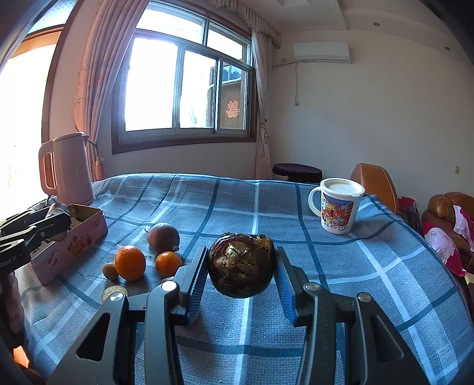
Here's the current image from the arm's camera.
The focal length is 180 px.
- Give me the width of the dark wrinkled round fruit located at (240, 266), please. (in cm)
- Roughly 3.9 cm
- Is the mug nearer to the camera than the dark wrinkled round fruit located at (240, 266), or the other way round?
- The dark wrinkled round fruit
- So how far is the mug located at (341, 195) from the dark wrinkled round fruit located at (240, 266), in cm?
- Roughly 28.3 cm
